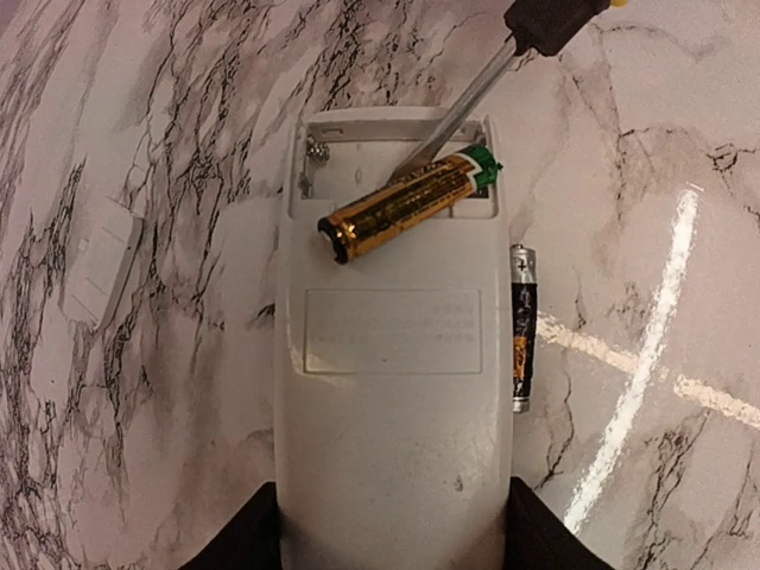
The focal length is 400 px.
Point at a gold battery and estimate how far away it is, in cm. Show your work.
Position in the image: (358, 228)
Opposite edges: (399, 179), (422, 221)
Size in pixels = sqrt((422 - 399)^2 + (221 - 179)^2) = 48 px
Actual size ≈ 1.0 cm
Distance = focal length * actual size / size in pixels = 400 * 1.0 / 48 = 8.3 cm
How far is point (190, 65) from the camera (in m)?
0.138
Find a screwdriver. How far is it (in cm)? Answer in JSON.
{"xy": [542, 26], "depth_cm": 5.9}
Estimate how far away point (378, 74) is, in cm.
11.8
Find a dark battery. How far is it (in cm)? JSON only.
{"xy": [520, 255], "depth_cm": 10.0}
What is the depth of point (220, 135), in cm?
13.0
